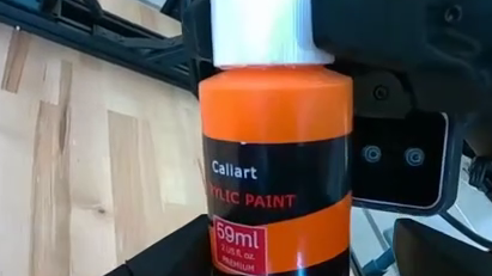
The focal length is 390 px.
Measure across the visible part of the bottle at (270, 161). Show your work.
Physical span ≈ 3.1 cm
Edges: (205, 161), (347, 161)
Span in the image = 347 - 205 = 142 px
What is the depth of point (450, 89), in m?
0.11
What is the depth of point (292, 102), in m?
0.07
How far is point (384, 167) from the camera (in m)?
0.15
